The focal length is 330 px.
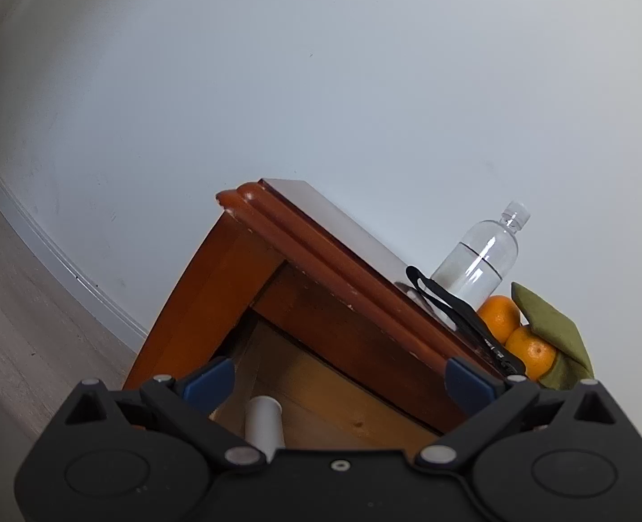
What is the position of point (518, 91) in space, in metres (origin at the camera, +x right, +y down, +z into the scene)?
(0.407, -0.366, 0.535)

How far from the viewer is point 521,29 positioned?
1.611 ft

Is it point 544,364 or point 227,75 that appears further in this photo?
point 227,75

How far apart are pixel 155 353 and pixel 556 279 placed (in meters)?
0.788

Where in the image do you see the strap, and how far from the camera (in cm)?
(453,308), 28.0 cm

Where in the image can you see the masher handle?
(264, 423)

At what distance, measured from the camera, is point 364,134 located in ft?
1.928

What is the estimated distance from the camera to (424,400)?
22.9 centimetres

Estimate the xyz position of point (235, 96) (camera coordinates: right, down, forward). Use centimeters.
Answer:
(-17.1, -32.5, 58.0)

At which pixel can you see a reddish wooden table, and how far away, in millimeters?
(300, 252), 189 millimeters

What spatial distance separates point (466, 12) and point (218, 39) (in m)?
0.522

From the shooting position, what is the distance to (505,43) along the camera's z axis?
50.8cm

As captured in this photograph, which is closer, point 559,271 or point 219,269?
point 219,269

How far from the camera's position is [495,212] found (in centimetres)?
60.5

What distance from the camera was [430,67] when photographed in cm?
54.5

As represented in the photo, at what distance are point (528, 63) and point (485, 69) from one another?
11.9cm

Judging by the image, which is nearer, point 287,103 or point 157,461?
point 157,461

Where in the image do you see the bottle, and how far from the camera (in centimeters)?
(484,262), 31.0 centimeters

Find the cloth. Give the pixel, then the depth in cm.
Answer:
(555, 333), 28.2 cm

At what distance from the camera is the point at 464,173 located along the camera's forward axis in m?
0.591

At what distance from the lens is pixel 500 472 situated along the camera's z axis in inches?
1.82

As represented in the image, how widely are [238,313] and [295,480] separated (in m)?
0.161
